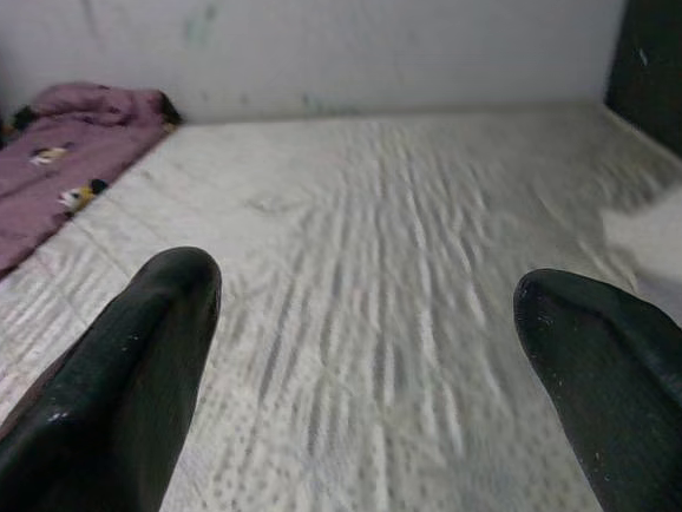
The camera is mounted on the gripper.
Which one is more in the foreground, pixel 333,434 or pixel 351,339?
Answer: pixel 333,434
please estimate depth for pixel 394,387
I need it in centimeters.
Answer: 56.4
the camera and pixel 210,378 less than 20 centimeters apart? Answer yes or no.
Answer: no
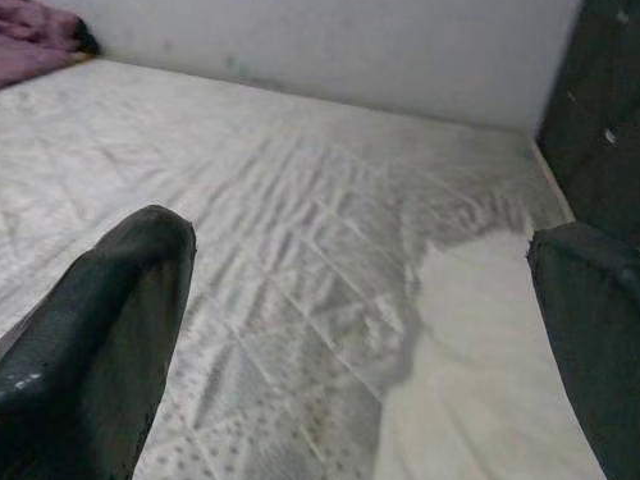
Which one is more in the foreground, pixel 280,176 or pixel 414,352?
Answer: pixel 414,352
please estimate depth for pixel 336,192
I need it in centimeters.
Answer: 95.8
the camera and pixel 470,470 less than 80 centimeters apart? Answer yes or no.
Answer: yes
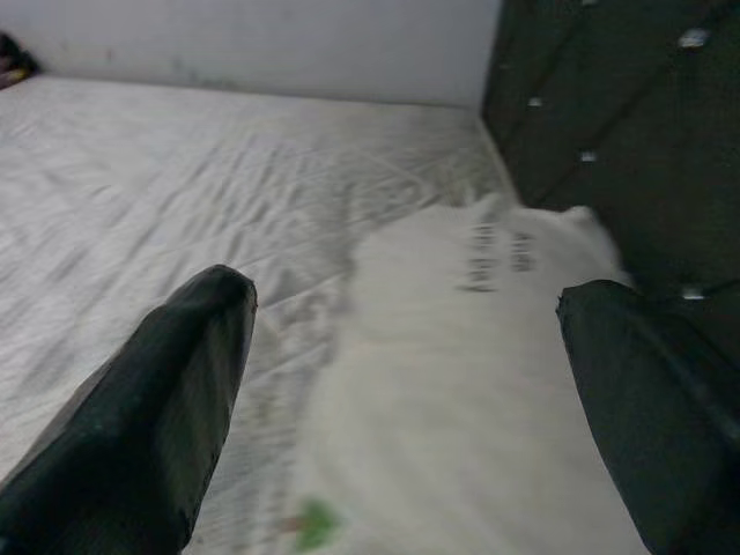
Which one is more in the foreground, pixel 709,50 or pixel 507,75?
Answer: pixel 709,50
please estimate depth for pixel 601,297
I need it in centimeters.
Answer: 8.9
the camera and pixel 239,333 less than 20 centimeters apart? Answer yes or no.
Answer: yes
